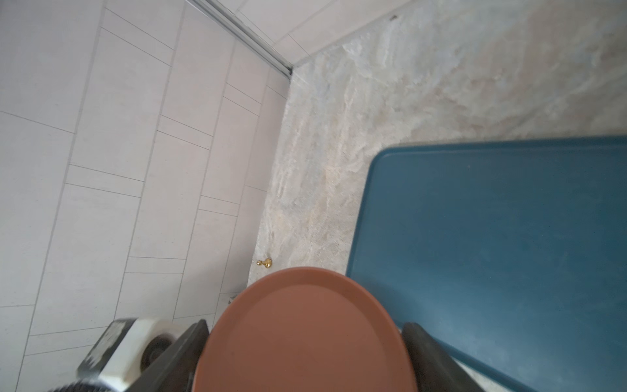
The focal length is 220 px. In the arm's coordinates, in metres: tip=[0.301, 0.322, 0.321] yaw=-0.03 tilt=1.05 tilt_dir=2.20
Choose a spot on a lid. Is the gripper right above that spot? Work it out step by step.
Lid: at (306, 332)
Going straight down, the gripper lands at: (305, 333)
Offset right in the picture ~ 0.008 m
Offset up in the picture ~ 0.002 m
Picture right, in the arm's axes = (cos(yaw), sin(yaw)) = (cos(-0.03), sin(-0.03)) = (1.000, -0.030)
Picture up, in the arm's axes = (-sin(yaw), cos(yaw)) = (0.030, 1.000)
Move = offset right * picture right + offset up * picture up = 0.008 * (1.000, -0.030) + 0.002 * (0.030, 1.000) = (0.008, 0.002) m
Target = tip + move = (0.301, 0.322) + (0.008, 0.002) = (0.309, 0.324) m
Distance to move = sqrt(0.008**2 + 0.002**2) = 0.008 m
Lined up (within 0.02 m)? 0.008 < 0.02, so yes
